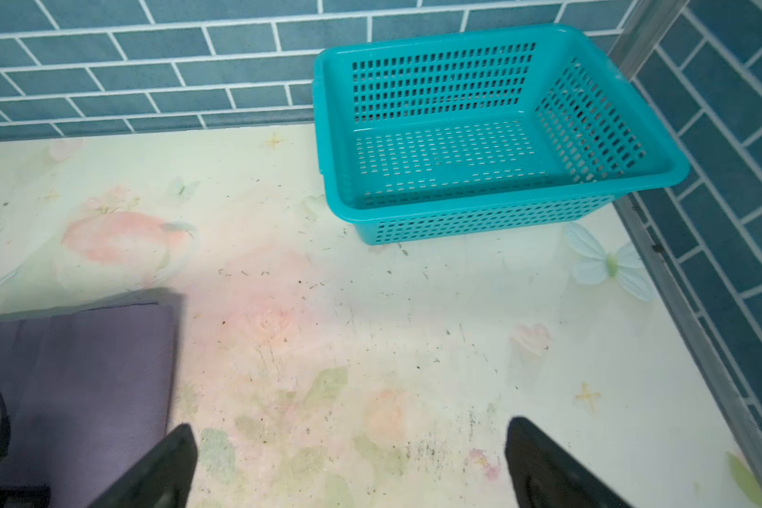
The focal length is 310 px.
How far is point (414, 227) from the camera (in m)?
0.350
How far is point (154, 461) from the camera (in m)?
0.075
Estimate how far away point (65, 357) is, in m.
0.339
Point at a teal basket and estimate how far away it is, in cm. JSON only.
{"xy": [496, 129], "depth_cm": 47.9}
